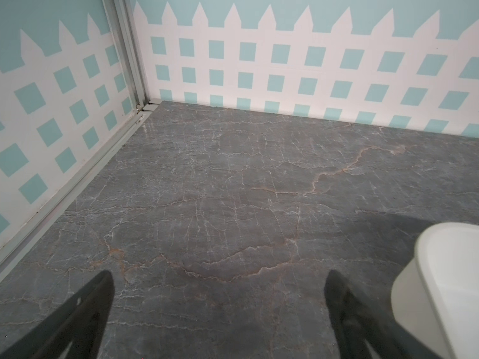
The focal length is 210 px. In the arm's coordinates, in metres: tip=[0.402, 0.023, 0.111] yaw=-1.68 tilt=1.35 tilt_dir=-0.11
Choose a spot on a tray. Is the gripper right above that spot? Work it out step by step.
Tray: pixel (408, 294)
Where the gripper would land: (215, 346)
Gap right in the picture: about 0.139 m
Gap up in the picture: about 0.020 m
Picture right, in the arm's axes = (cos(yaw), sin(yaw)) = (cos(-1.68), sin(-1.68)) = (-0.109, -0.994)
Picture up, in the arm's axes = (-sin(yaw), cos(yaw)) = (0.994, -0.109)
Move = gap right * picture right + gap up * picture up = 0.139 * (-0.109, -0.994) + 0.020 * (0.994, -0.109) = (0.005, -0.140) m
Goal = tip + move = (0.402, 0.023) + (0.005, -0.140) = (0.407, -0.117) m
Distance to move = sqrt(0.005^2 + (-0.140)^2) = 0.140 m
Lined up (within 0.02 m)? 0.140 >= 0.02, so no
